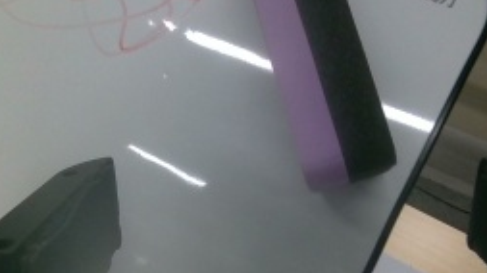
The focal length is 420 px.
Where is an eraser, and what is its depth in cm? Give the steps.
Pixel: (343, 145)
Endpoints: (269, 57), (356, 32)
Size in pixels = sqrt((356 - 269)^2 + (57 - 32)^2) = 91 px
True size ≈ 2.8 cm
Distance = focal length * true size / size in pixels = 420 * 2.8 / 91 = 12.9 cm
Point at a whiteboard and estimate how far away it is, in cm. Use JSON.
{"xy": [54, 50], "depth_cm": 20.9}
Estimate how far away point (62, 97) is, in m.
0.204
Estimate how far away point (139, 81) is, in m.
0.196
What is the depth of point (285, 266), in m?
0.170
